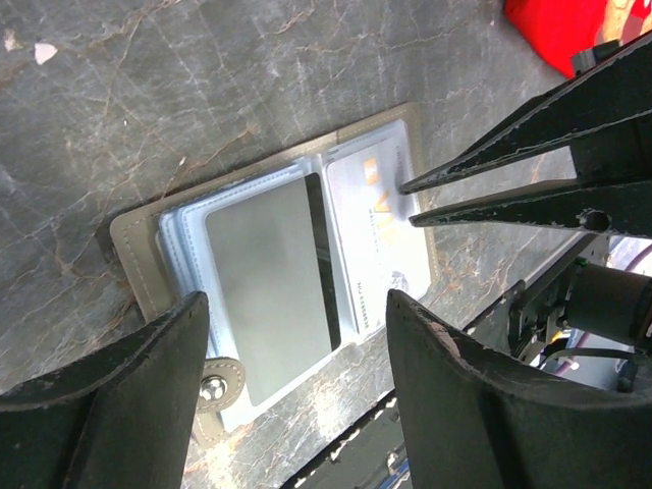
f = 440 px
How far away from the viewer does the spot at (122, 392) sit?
That's 7.4 cm.
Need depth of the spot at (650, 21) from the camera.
41.0 cm from the camera.
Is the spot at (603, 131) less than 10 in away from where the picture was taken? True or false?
True.
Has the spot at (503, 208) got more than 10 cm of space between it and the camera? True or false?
True.
